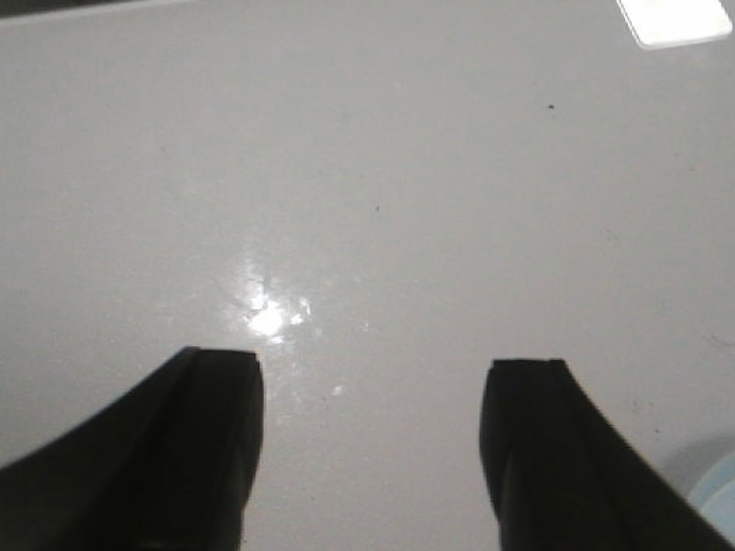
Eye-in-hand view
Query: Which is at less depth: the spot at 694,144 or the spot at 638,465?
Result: spot at 638,465
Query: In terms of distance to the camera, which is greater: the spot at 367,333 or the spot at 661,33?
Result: spot at 661,33
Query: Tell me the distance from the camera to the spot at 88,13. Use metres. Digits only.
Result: 0.583
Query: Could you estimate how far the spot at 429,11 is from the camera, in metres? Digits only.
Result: 0.572
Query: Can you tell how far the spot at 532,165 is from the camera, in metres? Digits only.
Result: 0.497
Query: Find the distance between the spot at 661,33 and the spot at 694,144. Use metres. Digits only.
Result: 0.116
